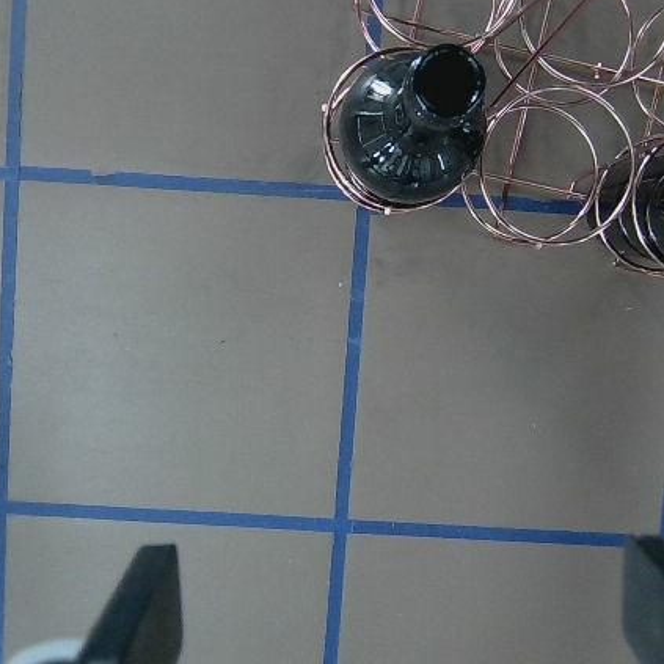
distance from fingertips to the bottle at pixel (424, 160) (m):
0.209
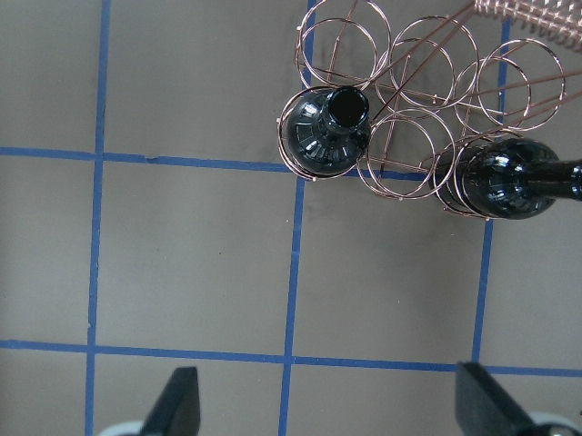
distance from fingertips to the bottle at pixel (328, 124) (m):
0.156
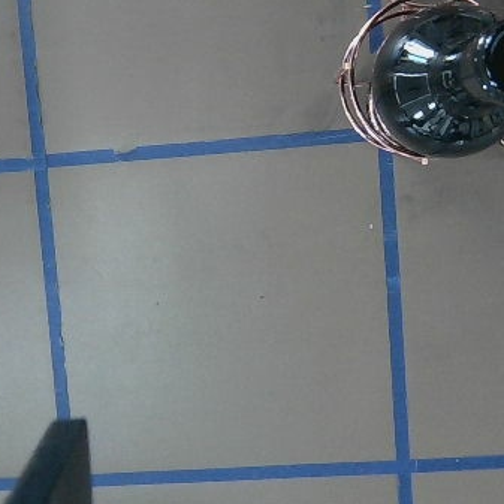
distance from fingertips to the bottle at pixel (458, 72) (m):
0.162
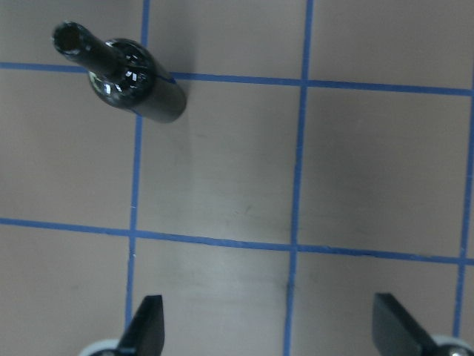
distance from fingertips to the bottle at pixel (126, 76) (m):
0.257
